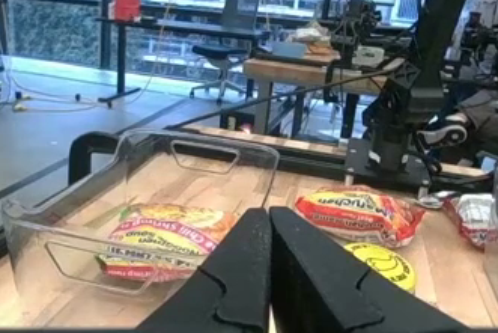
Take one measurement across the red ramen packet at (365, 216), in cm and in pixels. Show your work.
Physical size ≈ 13.1 cm
Edge pixels: (303, 196), (414, 233)
Apparent size = √((414 - 303)² + (233 - 196)²) = 117 px
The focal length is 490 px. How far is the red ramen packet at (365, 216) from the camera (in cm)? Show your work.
Distance from the camera = focal length · physical size / apparent size = 490 · 13.1 / 117 = 54.9 cm
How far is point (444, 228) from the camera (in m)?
0.62
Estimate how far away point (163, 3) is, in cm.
480.6
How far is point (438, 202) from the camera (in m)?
0.68
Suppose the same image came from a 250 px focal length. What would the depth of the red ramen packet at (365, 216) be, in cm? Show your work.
Distance from the camera = focal length · physical size / apparent size = 250 · 13.1 / 117 = 28.0 cm
